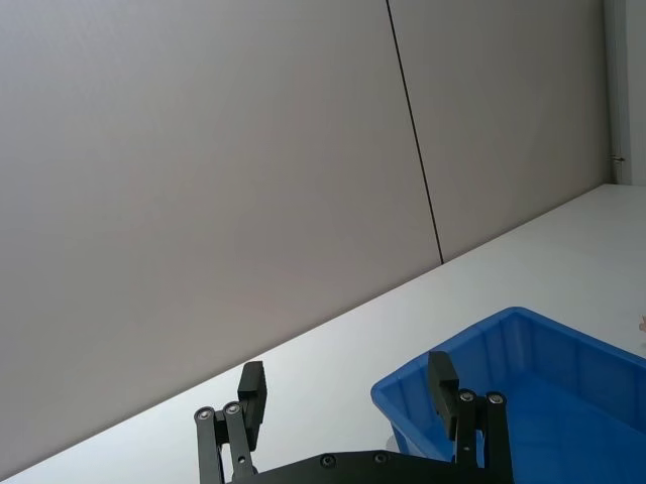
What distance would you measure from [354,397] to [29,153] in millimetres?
445

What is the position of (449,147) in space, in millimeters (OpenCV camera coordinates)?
(201, -142, 638)

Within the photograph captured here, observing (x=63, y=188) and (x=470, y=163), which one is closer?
(x=63, y=188)

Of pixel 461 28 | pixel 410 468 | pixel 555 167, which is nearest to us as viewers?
pixel 410 468

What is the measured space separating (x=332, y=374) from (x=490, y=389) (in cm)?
18.2

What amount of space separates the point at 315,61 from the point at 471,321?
1.303ft

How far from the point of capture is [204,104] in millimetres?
489

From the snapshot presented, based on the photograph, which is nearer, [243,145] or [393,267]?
[243,145]

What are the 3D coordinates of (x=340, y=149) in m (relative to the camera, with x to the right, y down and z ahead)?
(0.023, -0.123, 0.568)

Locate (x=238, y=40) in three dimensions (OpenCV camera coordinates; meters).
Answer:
(-0.107, -0.243, 0.491)

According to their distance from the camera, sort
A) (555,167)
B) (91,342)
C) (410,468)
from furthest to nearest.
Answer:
1. (555,167)
2. (91,342)
3. (410,468)

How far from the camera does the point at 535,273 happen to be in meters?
0.562

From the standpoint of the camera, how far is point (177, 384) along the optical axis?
21.21 inches

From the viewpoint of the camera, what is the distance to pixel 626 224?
61.6cm

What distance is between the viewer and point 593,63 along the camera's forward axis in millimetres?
713

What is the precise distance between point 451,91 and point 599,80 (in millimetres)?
331

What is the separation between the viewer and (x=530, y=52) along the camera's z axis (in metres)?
0.659

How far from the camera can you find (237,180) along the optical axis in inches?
20.50

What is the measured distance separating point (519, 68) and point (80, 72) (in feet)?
2.106

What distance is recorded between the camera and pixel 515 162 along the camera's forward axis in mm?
693

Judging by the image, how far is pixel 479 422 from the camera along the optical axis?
0.483 feet

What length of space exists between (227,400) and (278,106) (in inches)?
15.01

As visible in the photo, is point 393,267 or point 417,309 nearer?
point 417,309
